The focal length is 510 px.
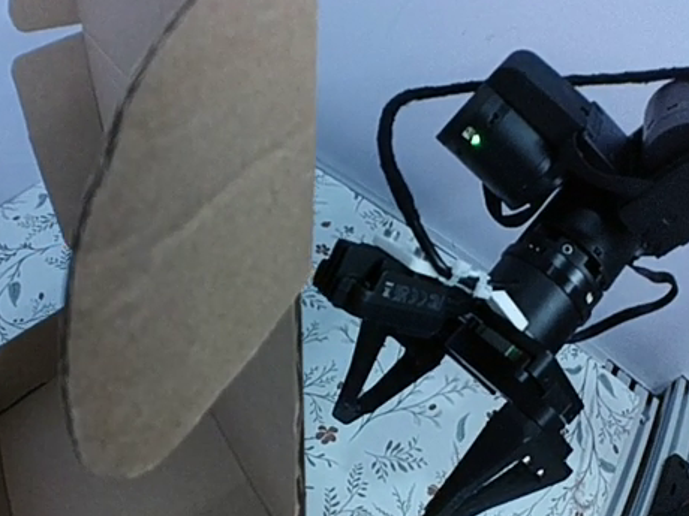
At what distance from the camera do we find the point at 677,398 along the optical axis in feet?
1.69

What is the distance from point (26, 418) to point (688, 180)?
0.46 meters

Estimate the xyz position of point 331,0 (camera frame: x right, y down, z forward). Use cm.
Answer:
(-1.0, -31.2, 56.6)

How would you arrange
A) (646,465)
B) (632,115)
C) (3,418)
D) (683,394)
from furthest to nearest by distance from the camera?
(683,394)
(646,465)
(632,115)
(3,418)

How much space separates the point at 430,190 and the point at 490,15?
9.53 inches

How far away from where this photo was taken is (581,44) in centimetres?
42.9

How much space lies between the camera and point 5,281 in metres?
0.44

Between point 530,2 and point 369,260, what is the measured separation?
389 millimetres

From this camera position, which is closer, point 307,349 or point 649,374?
point 307,349

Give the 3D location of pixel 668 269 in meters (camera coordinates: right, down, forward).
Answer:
(0.360, 0.009, 0.489)

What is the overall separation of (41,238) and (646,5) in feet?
2.11

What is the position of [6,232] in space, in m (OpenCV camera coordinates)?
(-0.372, -0.033, 0.479)

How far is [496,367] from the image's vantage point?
0.21 metres

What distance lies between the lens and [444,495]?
0.21 m

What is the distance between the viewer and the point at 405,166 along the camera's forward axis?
0.65 meters

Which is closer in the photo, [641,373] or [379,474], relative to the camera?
[379,474]

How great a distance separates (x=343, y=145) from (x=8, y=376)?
0.51 m

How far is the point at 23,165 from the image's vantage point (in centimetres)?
50.3

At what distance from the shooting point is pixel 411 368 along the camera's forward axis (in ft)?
1.01

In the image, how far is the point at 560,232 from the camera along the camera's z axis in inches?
9.61

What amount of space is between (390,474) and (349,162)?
43.1 centimetres

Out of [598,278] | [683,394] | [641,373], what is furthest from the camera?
[641,373]

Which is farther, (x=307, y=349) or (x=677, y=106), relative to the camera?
(x=307, y=349)
